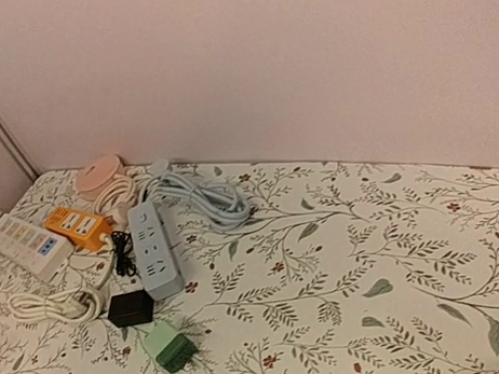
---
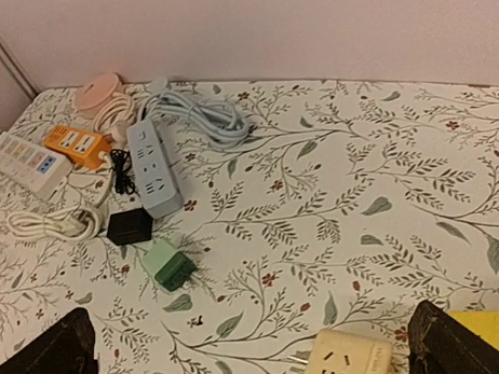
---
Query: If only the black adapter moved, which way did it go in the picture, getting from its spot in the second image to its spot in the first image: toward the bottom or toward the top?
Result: Toward the bottom
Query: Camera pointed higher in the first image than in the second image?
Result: Yes
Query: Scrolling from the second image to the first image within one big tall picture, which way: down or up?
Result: Up
